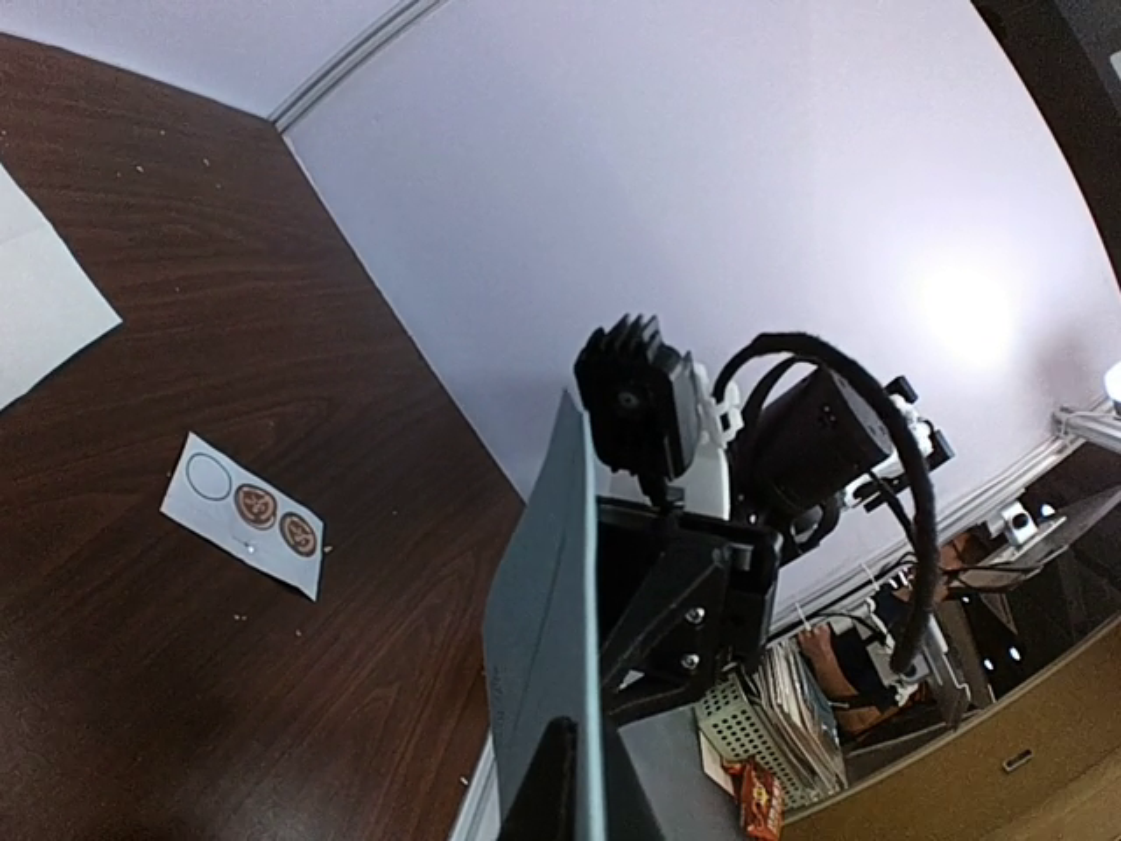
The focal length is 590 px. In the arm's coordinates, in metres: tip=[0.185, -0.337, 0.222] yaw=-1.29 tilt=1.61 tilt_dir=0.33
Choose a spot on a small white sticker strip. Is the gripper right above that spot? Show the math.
Small white sticker strip: at (216, 498)
Spot straight below the gripper: below the picture
Gap right in the picture ≈ -0.080 m
Gap up in the picture ≈ 0.200 m
Picture right, in the arm's axes = (cos(yaw), sin(yaw)) = (cos(-1.29), sin(-1.29)) = (0.277, -0.961)
Picture up, in the arm's axes = (-sin(yaw), cos(yaw)) = (0.961, 0.277)
Move = gap right × picture right + gap up × picture up = -0.080 × (0.277, -0.961) + 0.200 × (0.961, 0.277) = (0.170, 0.132) m
Goal = tip + move = (0.185, -0.337) + (0.170, 0.132) = (0.355, -0.205) m
Length of the move = √(0.170² + 0.132²) = 0.215 m
Lined up (within 0.02 m)? 0.215 ≥ 0.02, so no
